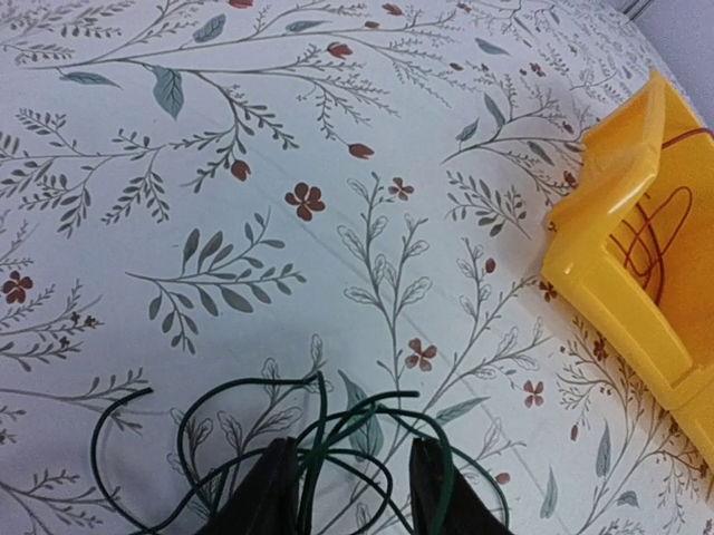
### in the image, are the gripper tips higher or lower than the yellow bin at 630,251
lower

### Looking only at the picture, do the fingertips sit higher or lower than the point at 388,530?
higher

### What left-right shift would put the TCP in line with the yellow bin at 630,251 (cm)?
right 18.5

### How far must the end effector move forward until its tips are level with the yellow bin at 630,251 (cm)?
13.0

